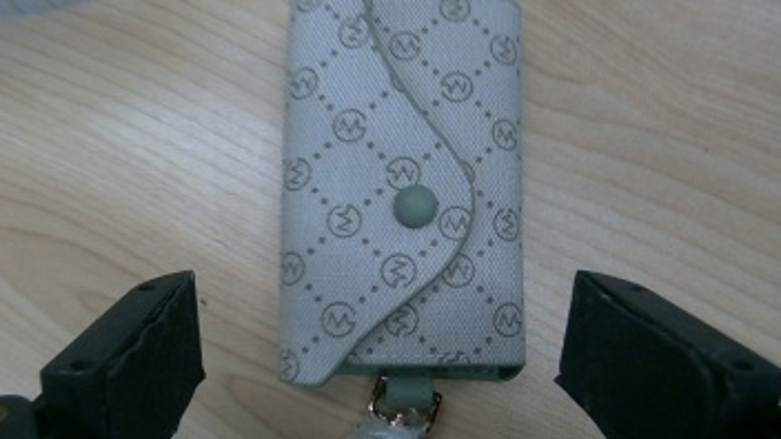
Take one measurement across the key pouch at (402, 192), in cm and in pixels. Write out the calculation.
Real span ≈ 6.2 cm
Edges: (285, 192), (520, 192)
Apparent span = 520 - 285 = 235 px
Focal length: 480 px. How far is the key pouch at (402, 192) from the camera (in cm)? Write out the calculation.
Distance from the camera = focal length × real span / apparent span = 480 × 6.2 / 235 = 12.7 cm
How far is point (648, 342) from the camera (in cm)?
7.2
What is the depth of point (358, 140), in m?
0.12
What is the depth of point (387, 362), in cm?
12.1
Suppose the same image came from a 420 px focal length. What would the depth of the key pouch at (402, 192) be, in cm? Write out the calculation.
Distance from the camera = focal length × real span / apparent span = 420 × 6.2 / 235 = 11.1 cm
